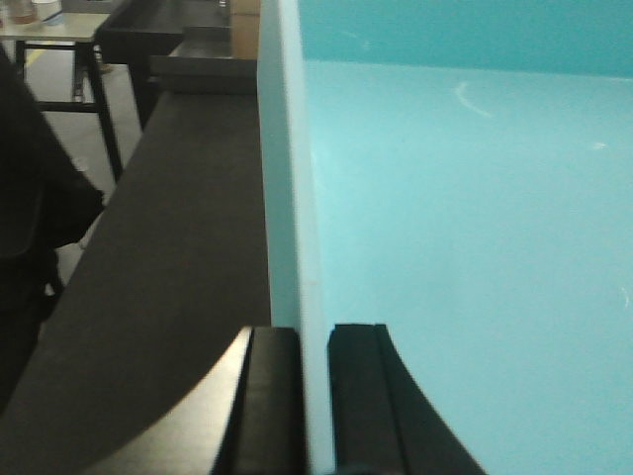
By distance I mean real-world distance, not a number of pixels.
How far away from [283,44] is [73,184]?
3.350ft

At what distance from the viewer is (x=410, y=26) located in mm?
242

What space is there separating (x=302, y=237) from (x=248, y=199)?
66.7 cm

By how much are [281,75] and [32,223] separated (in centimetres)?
95.0

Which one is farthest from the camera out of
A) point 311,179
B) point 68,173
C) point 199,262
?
point 68,173

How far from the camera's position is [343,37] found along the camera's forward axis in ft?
0.804

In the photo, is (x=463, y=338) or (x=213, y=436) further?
(x=463, y=338)

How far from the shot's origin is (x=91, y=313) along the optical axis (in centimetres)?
57.1

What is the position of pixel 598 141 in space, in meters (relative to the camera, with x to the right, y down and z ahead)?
(0.147, -0.038, 0.248)

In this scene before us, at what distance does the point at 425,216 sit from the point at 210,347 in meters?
0.392

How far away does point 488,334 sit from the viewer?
0.618 feet

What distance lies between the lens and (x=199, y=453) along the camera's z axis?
70 millimetres

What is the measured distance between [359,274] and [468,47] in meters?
0.133

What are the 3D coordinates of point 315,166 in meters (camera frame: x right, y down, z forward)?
(0.005, -0.024, 0.241)

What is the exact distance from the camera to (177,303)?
590mm

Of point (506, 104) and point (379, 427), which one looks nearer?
point (379, 427)

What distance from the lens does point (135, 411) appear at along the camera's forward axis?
47.1 centimetres

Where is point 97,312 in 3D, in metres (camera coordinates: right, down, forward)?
(-0.241, 0.111, 0.573)

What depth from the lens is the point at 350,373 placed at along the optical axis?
0.290 ft

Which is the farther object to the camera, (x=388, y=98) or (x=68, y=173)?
(x=68, y=173)

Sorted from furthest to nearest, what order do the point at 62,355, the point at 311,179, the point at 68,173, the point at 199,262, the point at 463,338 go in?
the point at 68,173, the point at 199,262, the point at 62,355, the point at 463,338, the point at 311,179

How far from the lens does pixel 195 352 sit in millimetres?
537
